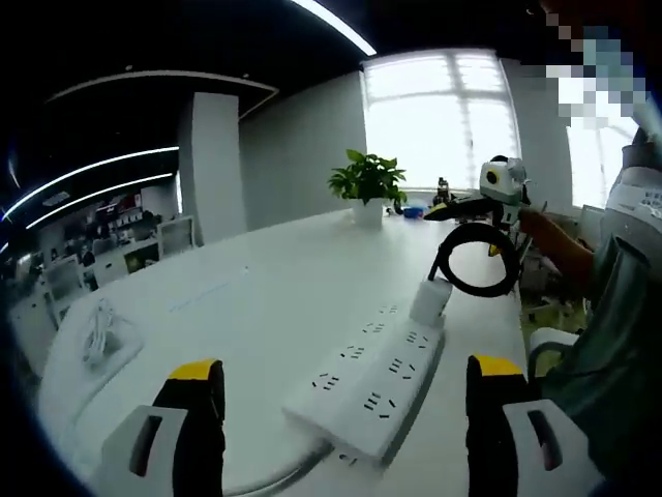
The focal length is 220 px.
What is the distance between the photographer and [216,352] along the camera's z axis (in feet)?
0.766

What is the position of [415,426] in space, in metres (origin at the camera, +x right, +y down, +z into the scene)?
(0.063, 0.140, 0.138)

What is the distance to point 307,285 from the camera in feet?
1.380

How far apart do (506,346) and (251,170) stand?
3778mm

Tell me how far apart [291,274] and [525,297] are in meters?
2.141

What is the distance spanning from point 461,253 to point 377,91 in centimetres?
249.8

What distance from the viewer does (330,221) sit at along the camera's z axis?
113.7 centimetres

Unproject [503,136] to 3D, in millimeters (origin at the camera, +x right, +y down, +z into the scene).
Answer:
(1690, -1280, 1522)

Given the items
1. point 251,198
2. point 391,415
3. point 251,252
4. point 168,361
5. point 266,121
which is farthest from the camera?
point 251,198

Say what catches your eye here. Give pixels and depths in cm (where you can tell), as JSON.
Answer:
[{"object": "black coiled cable", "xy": [478, 260]}, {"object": "white power strip", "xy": [375, 380], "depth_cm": 16.7}, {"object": "white desk", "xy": [248, 299], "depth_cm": 37.2}, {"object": "potted plant", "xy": [366, 184], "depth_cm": 89.6}, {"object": "white charger", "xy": [430, 301], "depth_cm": 22.5}]

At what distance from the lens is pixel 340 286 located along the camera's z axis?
0.408 metres

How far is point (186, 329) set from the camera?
0.273 metres

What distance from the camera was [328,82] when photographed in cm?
218.5

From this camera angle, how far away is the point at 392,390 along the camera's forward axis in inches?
6.10

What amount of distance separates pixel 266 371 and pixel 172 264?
63.7cm

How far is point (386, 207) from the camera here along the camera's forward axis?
4.508 feet

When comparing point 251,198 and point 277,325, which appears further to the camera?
point 251,198

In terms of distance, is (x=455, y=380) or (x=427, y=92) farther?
(x=427, y=92)
